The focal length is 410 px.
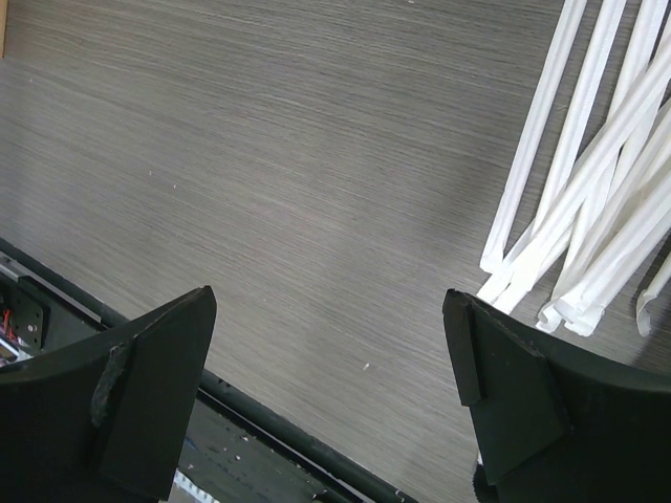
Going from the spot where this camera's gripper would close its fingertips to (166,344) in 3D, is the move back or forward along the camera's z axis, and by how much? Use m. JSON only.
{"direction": "back", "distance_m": 0.040}

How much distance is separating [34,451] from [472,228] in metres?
0.275

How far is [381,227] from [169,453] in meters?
0.237

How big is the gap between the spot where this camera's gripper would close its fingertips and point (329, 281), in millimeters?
201

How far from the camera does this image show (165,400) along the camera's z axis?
4.29 inches

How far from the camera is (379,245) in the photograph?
0.326 m

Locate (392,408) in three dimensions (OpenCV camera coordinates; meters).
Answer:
(0.047, 0.133, 0.347)

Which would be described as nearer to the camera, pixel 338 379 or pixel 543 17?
pixel 543 17

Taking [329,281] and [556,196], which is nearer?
[556,196]

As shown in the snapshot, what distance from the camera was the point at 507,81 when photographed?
0.879 ft

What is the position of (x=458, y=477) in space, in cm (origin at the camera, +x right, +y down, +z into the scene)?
(9.9, 18.5, 33.3)

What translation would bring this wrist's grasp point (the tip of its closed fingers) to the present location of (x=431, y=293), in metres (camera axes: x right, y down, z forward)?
(0.075, 0.015, 0.166)

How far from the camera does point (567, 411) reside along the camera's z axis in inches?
2.92

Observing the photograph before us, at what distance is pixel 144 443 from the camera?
0.321ft

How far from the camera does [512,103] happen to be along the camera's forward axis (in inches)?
10.60

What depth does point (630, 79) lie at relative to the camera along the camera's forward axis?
0.234 meters

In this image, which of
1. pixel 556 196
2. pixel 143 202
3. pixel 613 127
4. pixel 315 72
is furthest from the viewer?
pixel 143 202

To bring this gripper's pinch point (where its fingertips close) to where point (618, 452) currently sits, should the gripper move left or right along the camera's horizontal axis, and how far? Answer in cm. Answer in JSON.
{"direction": "right", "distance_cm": 4.6}

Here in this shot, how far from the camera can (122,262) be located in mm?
456

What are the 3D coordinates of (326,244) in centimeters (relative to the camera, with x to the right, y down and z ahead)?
(-0.9, -0.5, 34.5)

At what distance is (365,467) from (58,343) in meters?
0.431

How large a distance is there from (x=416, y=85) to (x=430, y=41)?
0.030 m

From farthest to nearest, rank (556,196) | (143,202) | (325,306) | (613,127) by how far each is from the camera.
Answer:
1. (143,202)
2. (325,306)
3. (556,196)
4. (613,127)

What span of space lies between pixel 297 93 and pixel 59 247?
37.3cm

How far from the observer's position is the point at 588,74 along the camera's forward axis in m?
0.244

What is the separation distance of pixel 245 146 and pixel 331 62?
0.340ft

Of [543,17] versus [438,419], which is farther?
[438,419]
